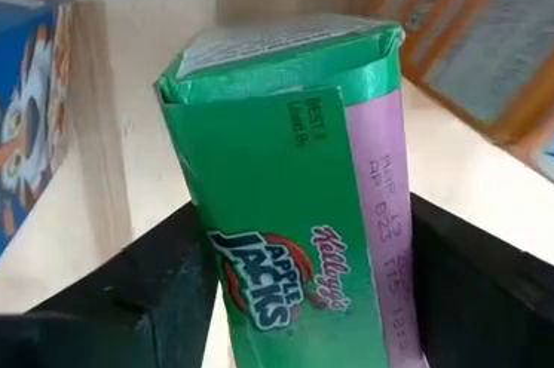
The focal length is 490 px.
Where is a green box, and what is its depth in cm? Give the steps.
Location: (297, 212)
Opposite edges: (202, 224), (408, 206)
Apparent size = √((408 - 202)² + (224 - 206)²) = 207 px
True size ≈ 3.7 cm
Distance = focal length × true size / apparent size = 490 × 3.7 / 207 = 8.8 cm
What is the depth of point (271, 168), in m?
0.083
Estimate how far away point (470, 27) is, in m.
0.128
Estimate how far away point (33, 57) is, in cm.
15.4
